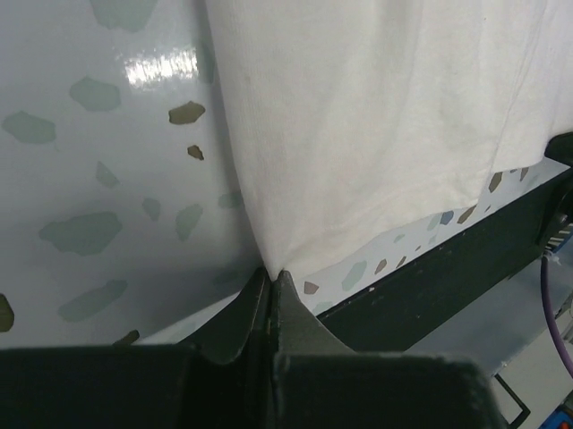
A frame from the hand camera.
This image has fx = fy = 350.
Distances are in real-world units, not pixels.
the spot at (544, 235) distance from the spot at (386, 53) = 12.9 inches
camera-to-spot at (538, 56) distance = 7.3 inches
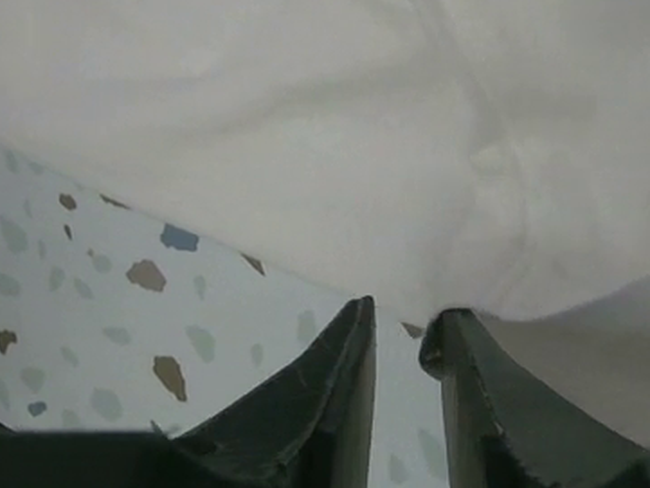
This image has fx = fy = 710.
the spot at (497, 69) distance from the spot at (629, 314) = 2.5 inches
camera-to-spot at (629, 314) distance = 6.2 inches
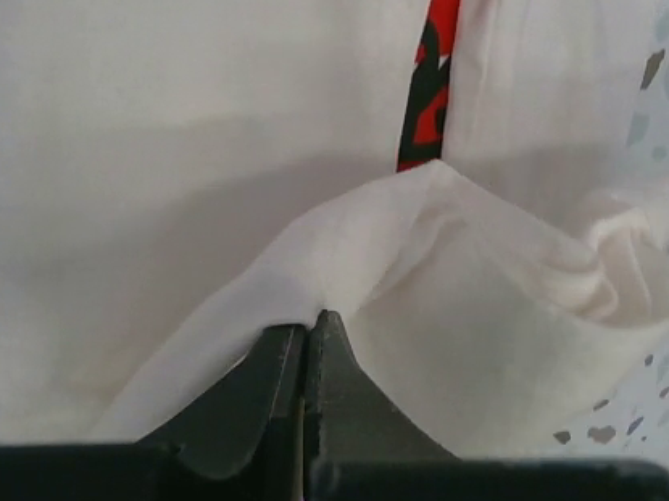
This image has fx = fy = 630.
the spot at (307, 95) distance from the spot at (210, 435) = 5.2 inches
camera-to-spot at (307, 95) distance = 7.5 inches
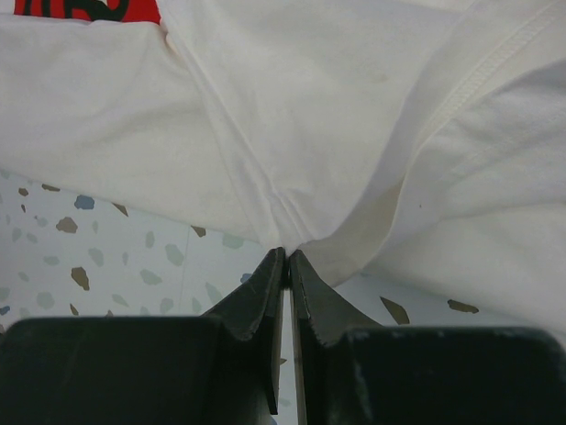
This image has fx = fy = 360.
the spot at (275, 289) distance from the spot at (260, 219) = 2.9 inches
camera-to-spot at (275, 289) distance = 4.0 inches
